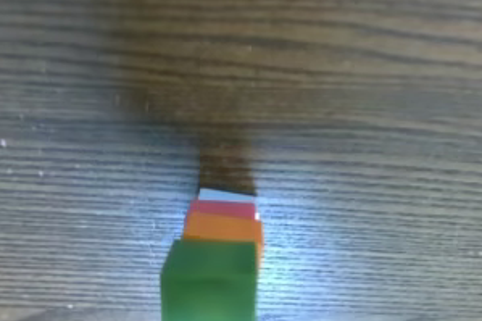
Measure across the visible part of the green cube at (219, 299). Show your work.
Physical size ≈ 2.6 cm
Opposite edges: (162, 299), (255, 299)
Apparent size = 255 − 162 = 93 px
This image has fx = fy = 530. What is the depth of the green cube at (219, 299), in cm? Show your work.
Depth = focal length × physical size ÷ apparent size = 530 × 2.6 ÷ 93 = 14.8 cm
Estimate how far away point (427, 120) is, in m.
0.229
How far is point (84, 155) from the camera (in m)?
0.232
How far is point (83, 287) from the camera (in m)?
0.251
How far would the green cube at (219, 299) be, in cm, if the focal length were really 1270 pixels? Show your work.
Depth = focal length × physical size ÷ apparent size = 1270 × 2.6 ÷ 93 = 35.5 cm
